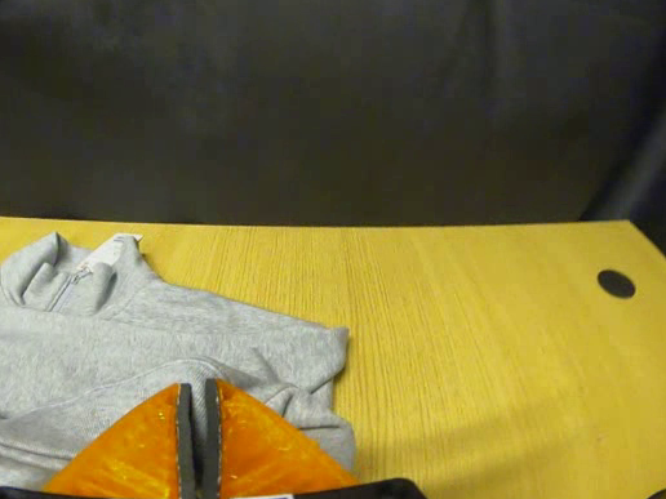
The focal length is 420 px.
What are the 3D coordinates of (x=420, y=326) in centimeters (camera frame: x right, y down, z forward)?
(8.0, 7.6, 35.5)

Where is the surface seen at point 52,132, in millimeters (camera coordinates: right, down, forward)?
(-324, -156, 388)

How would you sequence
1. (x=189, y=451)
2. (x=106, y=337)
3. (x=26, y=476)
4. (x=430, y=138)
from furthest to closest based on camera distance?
(x=430, y=138)
(x=106, y=337)
(x=26, y=476)
(x=189, y=451)

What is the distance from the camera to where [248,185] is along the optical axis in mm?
461

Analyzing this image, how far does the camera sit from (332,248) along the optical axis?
46.5 cm

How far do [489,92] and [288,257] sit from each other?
31.1cm

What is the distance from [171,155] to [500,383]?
42.0cm

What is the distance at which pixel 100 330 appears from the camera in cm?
28.6

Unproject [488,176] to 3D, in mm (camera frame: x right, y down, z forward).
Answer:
(198, -93, 482)

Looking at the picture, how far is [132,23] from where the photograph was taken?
1.062ft

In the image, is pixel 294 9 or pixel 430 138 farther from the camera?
pixel 430 138

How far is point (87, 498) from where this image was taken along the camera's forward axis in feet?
0.197

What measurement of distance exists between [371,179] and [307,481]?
1.356 feet

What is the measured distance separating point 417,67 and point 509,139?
15.4 centimetres

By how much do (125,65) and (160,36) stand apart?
53mm

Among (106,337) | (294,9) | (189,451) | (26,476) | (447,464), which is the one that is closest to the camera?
(189,451)

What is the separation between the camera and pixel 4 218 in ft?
1.540

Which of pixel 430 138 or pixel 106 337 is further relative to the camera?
pixel 430 138

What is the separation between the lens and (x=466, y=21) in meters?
0.368

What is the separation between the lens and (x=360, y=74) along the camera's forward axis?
1.285 feet

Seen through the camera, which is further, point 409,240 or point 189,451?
point 409,240

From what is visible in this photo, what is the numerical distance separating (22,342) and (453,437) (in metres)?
0.329

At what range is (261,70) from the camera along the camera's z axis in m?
0.377
